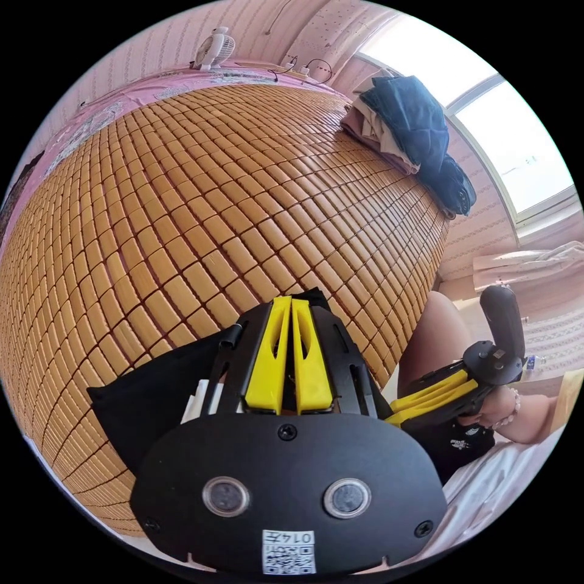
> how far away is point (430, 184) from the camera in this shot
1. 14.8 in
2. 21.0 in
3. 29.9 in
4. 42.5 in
1
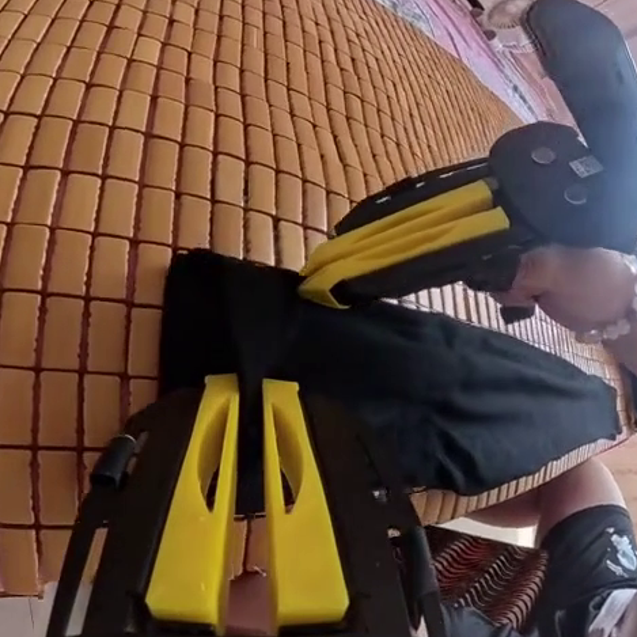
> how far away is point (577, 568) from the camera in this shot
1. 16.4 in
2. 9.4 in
1
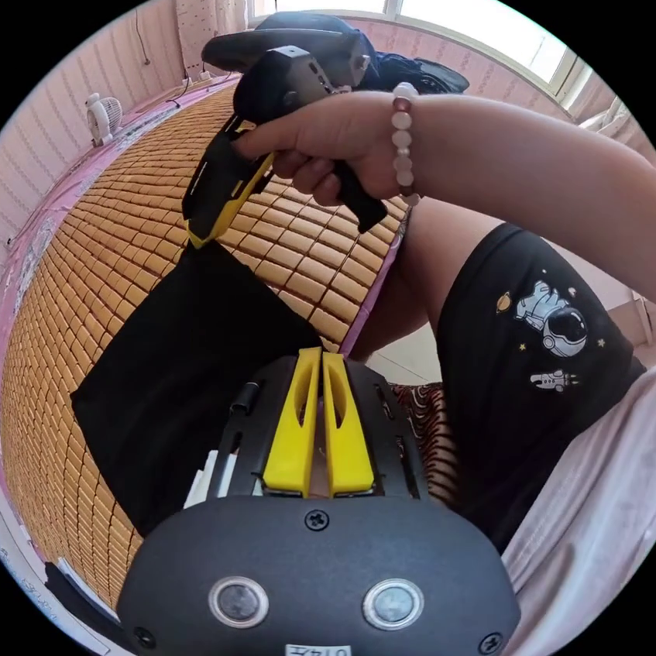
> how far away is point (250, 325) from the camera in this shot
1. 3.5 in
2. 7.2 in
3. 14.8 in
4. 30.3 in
2
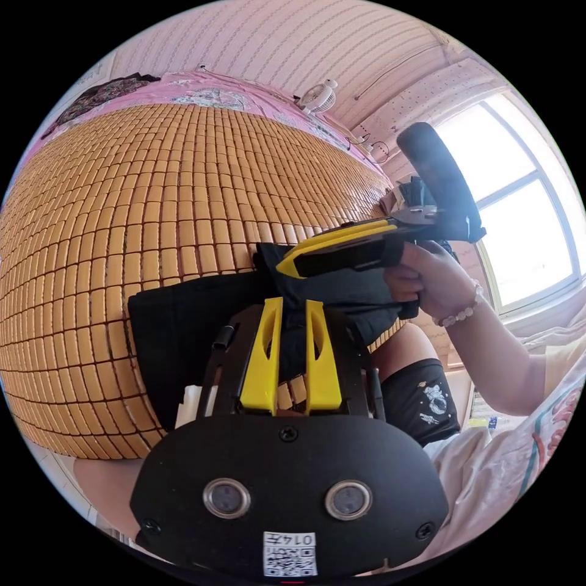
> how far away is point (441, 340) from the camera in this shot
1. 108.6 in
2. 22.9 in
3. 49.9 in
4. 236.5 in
3
